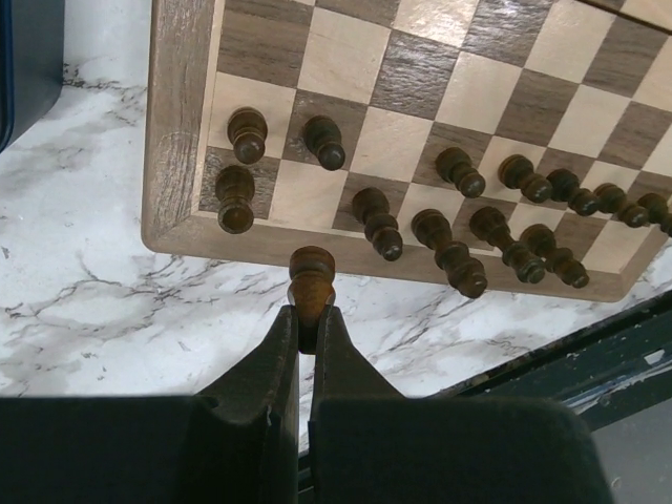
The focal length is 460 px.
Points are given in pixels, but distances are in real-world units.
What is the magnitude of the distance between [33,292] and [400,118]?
20.4 centimetres

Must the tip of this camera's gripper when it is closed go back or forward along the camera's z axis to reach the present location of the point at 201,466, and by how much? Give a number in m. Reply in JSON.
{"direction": "back", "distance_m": 0.112}

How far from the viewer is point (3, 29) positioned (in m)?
0.125

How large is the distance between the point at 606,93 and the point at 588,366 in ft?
0.810

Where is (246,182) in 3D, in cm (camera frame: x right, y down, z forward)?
(-3.7, -2.9, 18.8)

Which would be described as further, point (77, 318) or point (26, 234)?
point (77, 318)

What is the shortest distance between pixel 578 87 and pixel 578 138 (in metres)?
0.025

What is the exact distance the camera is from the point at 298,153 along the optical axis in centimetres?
19.3

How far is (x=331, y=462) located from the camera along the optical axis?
31 mm

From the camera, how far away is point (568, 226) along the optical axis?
24.6 centimetres

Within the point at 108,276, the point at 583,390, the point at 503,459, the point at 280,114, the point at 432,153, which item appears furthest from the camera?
the point at 583,390

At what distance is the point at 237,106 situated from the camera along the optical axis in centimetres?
17.7

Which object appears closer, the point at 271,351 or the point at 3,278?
the point at 271,351

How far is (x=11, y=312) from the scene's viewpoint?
23.7cm

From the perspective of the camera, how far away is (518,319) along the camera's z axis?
1.046 feet

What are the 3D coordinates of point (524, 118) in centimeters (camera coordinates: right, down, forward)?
(8.5, -6.0, 20.5)

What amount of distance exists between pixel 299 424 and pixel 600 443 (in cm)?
50.3

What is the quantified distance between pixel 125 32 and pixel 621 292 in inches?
12.04

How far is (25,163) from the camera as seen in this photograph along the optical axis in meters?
0.198

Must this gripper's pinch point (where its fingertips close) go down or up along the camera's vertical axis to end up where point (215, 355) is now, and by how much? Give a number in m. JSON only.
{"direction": "down", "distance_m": 0.044}

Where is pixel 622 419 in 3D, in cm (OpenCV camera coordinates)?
(26.8, 15.7, 42.0)

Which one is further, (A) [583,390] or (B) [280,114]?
(A) [583,390]

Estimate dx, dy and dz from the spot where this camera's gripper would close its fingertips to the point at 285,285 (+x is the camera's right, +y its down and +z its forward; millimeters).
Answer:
(-22, -2, 113)

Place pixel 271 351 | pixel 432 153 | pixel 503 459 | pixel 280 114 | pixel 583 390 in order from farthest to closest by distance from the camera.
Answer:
pixel 583 390 > pixel 432 153 > pixel 280 114 > pixel 271 351 > pixel 503 459

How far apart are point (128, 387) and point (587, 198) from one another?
278 mm

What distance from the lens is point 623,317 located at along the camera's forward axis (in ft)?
1.177

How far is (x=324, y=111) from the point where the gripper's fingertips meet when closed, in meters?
0.086
